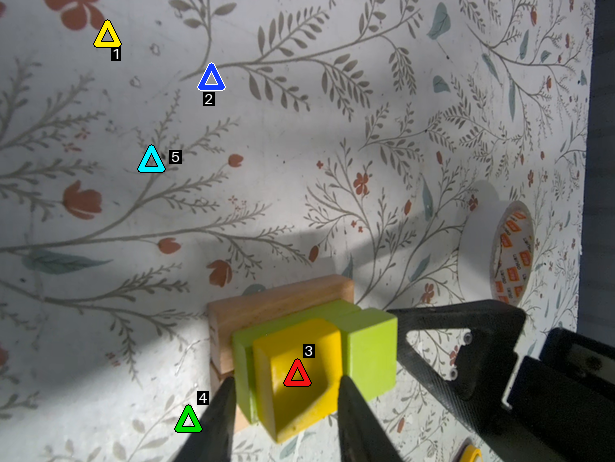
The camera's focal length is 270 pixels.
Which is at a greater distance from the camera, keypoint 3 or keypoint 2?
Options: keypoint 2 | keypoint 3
keypoint 2
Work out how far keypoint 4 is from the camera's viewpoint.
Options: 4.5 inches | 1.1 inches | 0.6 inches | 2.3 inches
4.5 inches
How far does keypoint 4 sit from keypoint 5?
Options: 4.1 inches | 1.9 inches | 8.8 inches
4.1 inches
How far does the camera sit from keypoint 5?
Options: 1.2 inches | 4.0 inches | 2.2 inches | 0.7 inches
4.0 inches
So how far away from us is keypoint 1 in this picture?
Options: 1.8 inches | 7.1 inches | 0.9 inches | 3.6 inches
3.6 inches
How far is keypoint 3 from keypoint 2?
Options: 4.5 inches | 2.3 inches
4.5 inches
